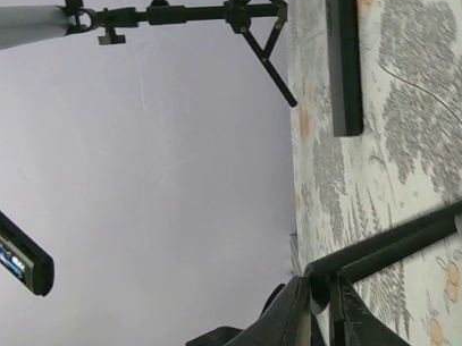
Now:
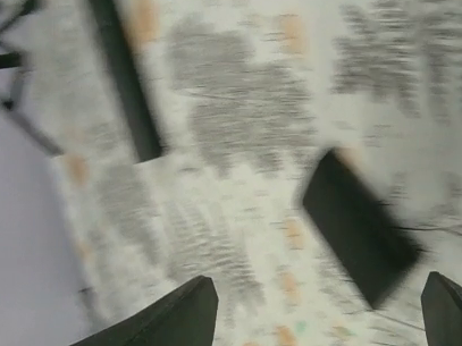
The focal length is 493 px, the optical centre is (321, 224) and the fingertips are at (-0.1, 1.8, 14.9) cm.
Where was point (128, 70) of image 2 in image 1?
[343, 35]
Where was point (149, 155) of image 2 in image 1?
[345, 133]
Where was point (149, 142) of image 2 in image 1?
[344, 119]
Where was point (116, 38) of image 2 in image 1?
out of view
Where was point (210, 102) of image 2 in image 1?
[406, 88]
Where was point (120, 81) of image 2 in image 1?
[334, 46]
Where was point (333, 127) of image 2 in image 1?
out of view
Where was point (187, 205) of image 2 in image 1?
[368, 196]
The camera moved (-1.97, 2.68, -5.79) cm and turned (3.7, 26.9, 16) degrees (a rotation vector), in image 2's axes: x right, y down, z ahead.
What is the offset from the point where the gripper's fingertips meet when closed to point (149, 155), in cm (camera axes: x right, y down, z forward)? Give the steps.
Same point in image 1: (345, 133)
Lens distortion: small
Corrected for the turn = (345, 133) rotated by (-3.7, -26.9, -16) degrees = (79, 189)
Parallax in x = 79 − 149 = -70 px
Pixels from centre = 79 − 321 = -242 px
Depth = (focal length × move right − pixels from centre × move ahead) ÷ parallax = (493 × (-1.97) − (-242) × (-5.79)) ÷ (-70) = (-971.21 − 1401.18) ÷ (-70) = -2372.39 ÷ (-70) = 33.9 cm
Right of the camera = (x − centre x) × depth ÷ focal length = (149 − 321) × 33.9 ÷ 493 = -11.8 cm
Down from the camera = (y − centre y) × depth ÷ focal length = (155 − 224) × 33.9 ÷ 493 = -4.7 cm
Offset = (right, down, depth) − fingertips = (-11.8, -4.7, 33.9) − (-0.1, 1.8, 14.9) = (-11.7, -6.5, 19.0) cm
Between the fingers? no
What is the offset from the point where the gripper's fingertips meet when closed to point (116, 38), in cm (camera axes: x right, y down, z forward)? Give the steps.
Same point in image 1: out of view, so can't triangulate
Estimated depth ≈ 31.7 cm
Right of the camera ≈ -13.3 cm
Down from the camera ≈ -12.1 cm
Offset = (right, down, depth) − fingertips = (-13.3, -12.1, 31.7) − (-0.1, 1.8, 14.9) = (-13.2, -13.9, 16.8) cm
Between the fingers? no
